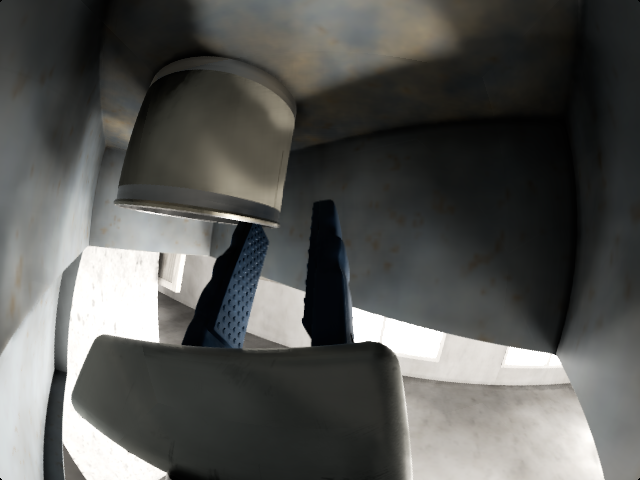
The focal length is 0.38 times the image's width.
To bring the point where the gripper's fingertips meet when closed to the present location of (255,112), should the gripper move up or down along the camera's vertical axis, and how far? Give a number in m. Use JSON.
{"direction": "up", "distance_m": 0.046}

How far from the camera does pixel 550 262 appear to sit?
7.7cm

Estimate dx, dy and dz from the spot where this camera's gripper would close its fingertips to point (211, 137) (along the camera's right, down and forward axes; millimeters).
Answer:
(-43, -30, -50)

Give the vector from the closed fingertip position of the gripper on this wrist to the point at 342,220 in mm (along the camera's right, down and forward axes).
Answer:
(17, -1, 30)

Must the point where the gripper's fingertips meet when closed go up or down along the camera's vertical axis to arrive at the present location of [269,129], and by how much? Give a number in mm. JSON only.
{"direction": "up", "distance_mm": 41}

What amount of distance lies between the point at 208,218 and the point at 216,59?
4.79 inches

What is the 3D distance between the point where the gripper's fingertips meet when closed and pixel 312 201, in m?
0.055

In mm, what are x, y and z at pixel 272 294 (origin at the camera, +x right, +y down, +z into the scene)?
(-769, 883, 3774)

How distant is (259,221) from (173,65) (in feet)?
0.309

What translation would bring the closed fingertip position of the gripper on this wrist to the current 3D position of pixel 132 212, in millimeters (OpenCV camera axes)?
(-230, -22, 96)

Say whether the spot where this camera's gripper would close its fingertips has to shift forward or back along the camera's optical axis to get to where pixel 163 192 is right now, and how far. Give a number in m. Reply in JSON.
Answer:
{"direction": "back", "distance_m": 0.055}

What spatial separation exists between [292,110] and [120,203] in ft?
0.339

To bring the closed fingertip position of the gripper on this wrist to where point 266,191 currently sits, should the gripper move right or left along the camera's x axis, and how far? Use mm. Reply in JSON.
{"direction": "left", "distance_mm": 24}

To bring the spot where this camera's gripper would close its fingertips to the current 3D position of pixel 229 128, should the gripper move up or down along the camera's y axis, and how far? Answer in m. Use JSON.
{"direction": "up", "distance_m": 0.035}

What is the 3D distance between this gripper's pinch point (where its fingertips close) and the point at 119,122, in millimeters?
197

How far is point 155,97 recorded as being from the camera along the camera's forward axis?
0.081 m

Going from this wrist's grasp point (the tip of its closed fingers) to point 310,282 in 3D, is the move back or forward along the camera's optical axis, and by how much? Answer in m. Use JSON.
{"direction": "back", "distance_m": 0.052}

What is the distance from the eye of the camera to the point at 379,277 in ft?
0.470

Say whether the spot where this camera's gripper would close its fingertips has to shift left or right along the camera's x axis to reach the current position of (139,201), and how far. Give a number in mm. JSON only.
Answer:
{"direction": "left", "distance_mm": 73}

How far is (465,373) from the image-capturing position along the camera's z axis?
8.568ft
